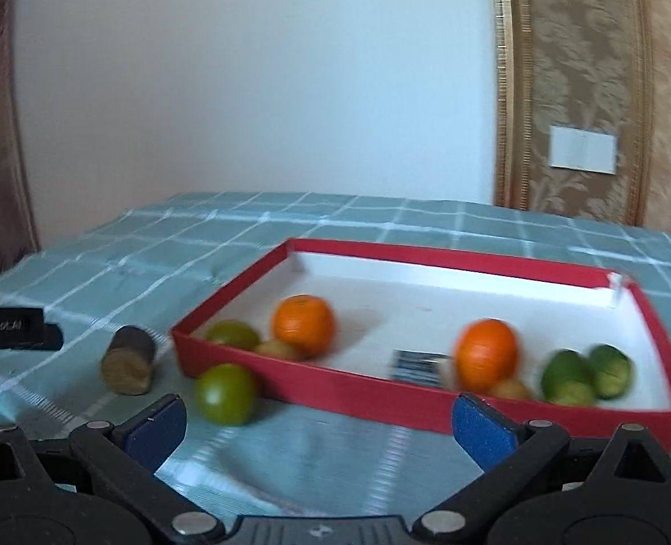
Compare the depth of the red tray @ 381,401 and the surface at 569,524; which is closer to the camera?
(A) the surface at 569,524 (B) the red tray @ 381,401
(A) the surface at 569,524
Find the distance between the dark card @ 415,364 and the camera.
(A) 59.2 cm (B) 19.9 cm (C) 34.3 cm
(B) 19.9 cm
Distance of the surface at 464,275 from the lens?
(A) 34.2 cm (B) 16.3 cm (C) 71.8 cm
(A) 34.2 cm
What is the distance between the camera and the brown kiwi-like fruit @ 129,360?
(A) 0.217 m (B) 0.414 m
(A) 0.217 m
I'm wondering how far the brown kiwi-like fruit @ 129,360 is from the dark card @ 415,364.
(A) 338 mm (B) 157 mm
(B) 157 mm
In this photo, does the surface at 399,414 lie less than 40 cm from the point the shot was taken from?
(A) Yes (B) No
(A) Yes
